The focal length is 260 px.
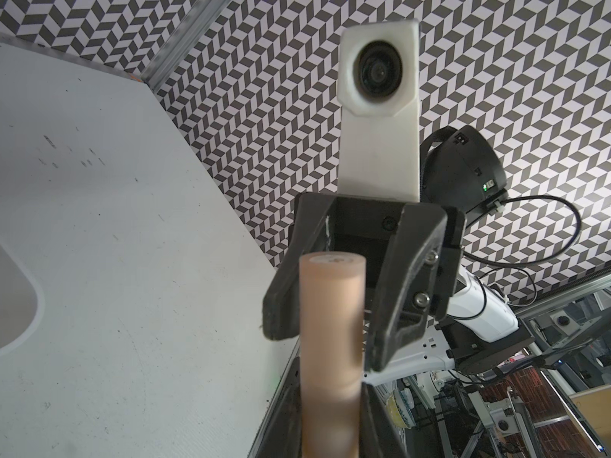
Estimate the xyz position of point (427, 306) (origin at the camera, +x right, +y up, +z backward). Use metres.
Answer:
(0.064, -0.038, -0.128)

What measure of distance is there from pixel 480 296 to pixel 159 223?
542mm

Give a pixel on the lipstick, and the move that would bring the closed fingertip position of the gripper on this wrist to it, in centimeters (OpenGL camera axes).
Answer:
(330, 336), offset (0.3, 2.5, 1.5)

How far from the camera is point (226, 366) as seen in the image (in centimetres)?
46.0

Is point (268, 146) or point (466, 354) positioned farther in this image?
point (268, 146)

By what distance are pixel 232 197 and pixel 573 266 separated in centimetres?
89.4

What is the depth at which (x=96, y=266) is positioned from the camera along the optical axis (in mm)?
377

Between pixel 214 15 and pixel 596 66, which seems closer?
pixel 596 66

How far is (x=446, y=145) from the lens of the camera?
193 millimetres

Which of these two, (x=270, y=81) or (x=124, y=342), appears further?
(x=270, y=81)

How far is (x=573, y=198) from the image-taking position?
55.6 cm

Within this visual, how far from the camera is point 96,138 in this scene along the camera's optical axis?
0.492 m

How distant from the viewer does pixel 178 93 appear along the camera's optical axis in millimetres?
722

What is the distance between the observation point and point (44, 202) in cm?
37.0

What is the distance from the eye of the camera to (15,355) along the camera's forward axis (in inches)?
10.74

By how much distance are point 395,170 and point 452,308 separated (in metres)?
0.280

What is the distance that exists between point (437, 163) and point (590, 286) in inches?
27.44

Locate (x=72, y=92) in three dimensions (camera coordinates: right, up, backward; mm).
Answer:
(-417, 227, -501)
